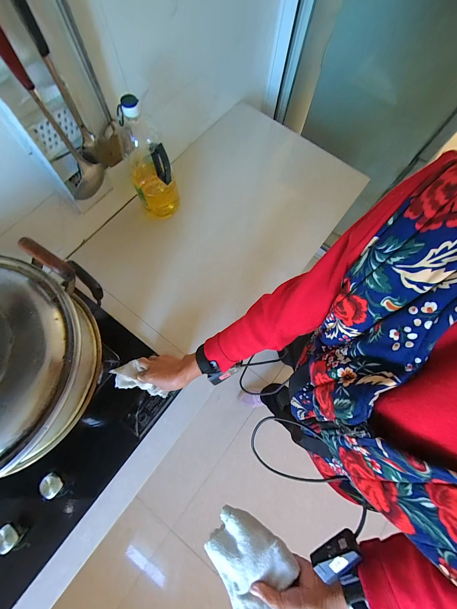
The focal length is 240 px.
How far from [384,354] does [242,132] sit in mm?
960

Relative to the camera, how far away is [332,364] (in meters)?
0.27

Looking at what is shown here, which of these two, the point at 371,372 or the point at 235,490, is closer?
the point at 371,372

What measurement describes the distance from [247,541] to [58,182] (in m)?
0.77

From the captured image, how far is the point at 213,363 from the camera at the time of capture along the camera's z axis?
0.44 meters

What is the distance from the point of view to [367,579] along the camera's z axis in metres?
0.33

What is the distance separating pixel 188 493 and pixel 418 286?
4.512ft

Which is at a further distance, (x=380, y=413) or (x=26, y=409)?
(x=26, y=409)

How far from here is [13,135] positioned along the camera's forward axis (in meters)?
0.42

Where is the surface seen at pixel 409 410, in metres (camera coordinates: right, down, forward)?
(0.136, 0.080, 0.183)

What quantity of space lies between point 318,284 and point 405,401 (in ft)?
0.50

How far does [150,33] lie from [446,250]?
33.16 inches

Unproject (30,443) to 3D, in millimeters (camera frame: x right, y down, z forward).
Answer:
(-247, 174, 304)

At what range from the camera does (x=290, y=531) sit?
109.7 cm

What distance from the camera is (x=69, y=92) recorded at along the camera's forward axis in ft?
1.38

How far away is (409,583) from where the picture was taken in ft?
0.99

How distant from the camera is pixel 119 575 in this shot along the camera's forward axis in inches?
40.95

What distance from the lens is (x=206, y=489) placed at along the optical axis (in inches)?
45.72

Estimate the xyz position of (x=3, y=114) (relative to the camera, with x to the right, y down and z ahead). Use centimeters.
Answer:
(-35.6, -30.2, 38.6)

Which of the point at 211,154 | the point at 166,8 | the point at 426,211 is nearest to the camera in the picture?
the point at 426,211

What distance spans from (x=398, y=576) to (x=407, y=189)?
1.512 ft

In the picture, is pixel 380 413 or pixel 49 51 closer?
pixel 380 413

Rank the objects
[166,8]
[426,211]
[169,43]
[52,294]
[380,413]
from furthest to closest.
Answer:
1. [169,43]
2. [166,8]
3. [52,294]
4. [380,413]
5. [426,211]
